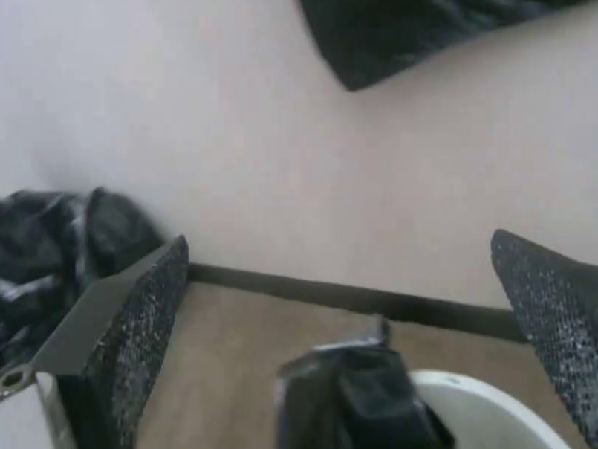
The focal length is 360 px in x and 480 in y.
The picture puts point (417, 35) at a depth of thirty-seven centimetres.
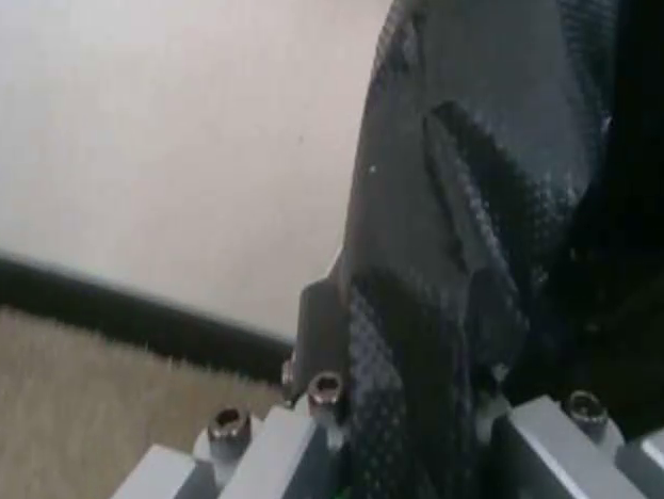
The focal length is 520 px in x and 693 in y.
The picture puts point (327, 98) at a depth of forty-two centimetres.
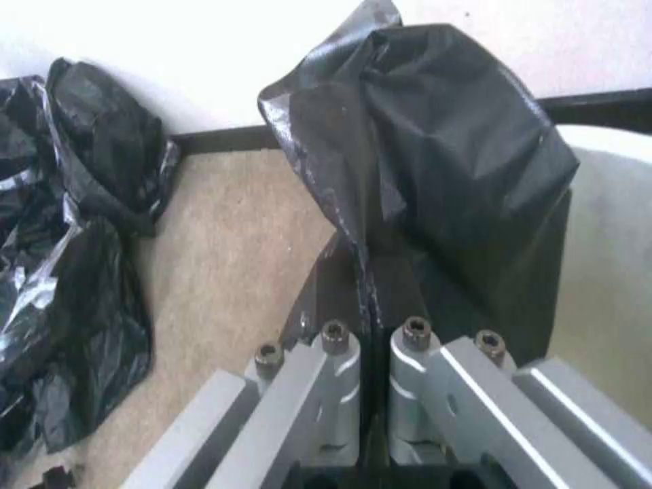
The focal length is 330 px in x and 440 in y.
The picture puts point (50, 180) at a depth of sixty-nine centimetres.
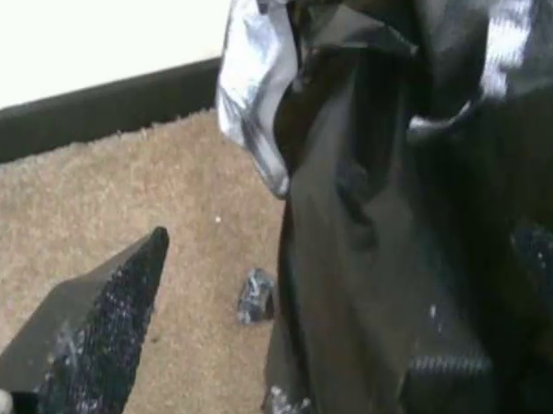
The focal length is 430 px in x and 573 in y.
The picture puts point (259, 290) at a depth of forty-four centimetres.
